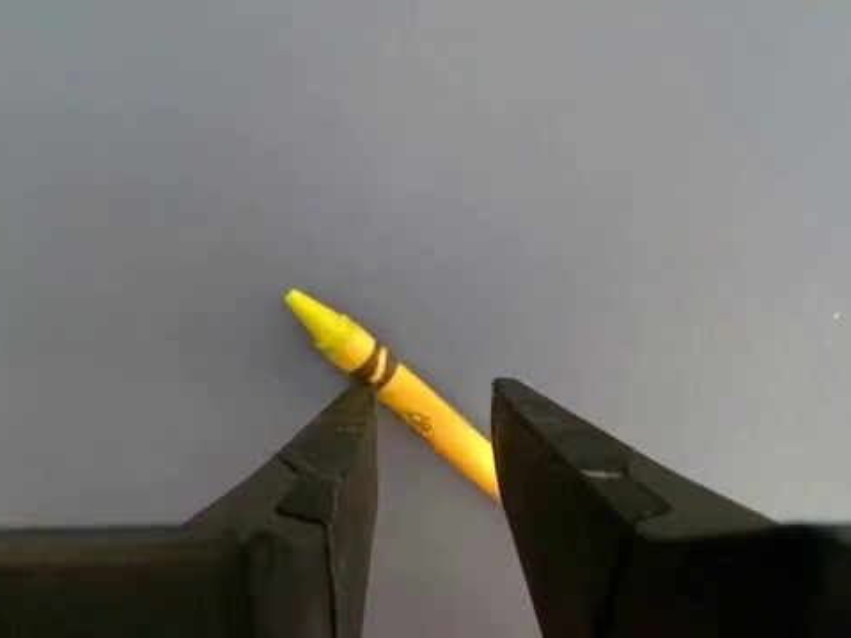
axial distance tip to the yellow crayon ... 11 millimeters.
the yellow crayon lateral position vs fingertips ... Left 6 millimeters.
